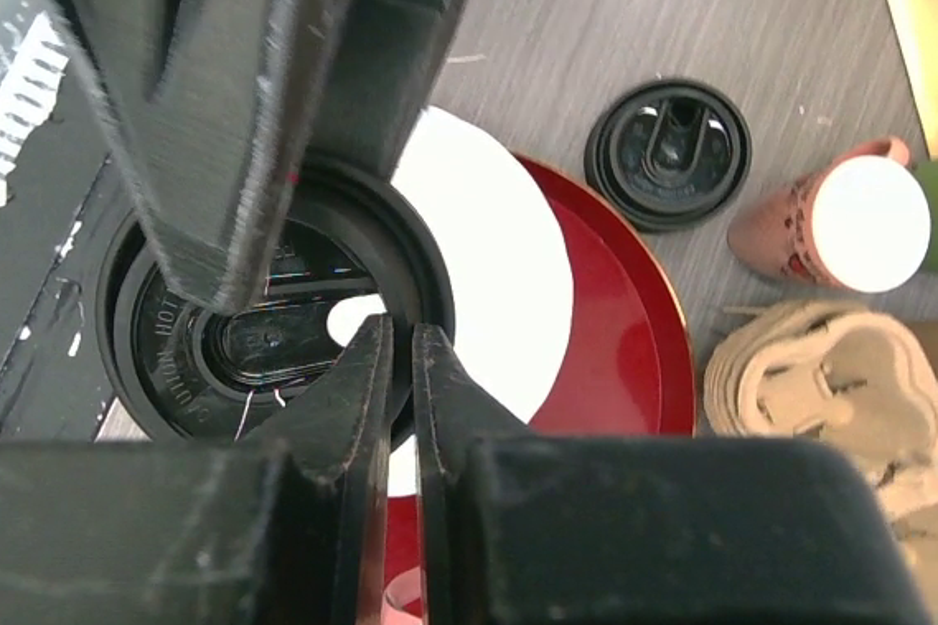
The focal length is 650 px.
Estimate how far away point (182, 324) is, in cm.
15.7
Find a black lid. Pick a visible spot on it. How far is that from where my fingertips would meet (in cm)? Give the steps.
Where the fingertips would meet: pixel (400, 338), depth ≈ 14.9 cm
Black lid: pixel (668, 154), depth ≈ 36.3 cm
Forward = object depth - fingertip depth = 36.3 - 14.9 = 21.4 cm
Right of the fingertips ≈ 14.7 cm
Down from the fingertips ≈ -7.8 cm
Straight-line distance = sqrt(forward^2 + right^2 + down^2) = sqrt(21.4^2 + 14.7^2 + (-7.8)^2) = 27.1 cm
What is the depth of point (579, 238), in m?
0.394
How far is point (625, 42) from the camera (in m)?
0.406
